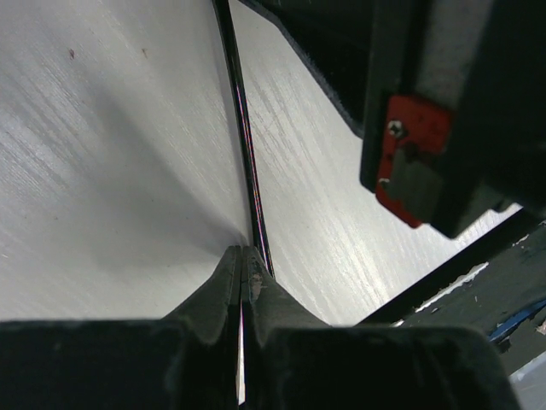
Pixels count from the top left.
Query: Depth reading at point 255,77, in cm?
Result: approx. 12 cm
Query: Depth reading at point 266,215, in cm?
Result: approx. 15 cm
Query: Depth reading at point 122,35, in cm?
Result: approx. 10 cm
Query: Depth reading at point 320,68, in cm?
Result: approx. 8 cm
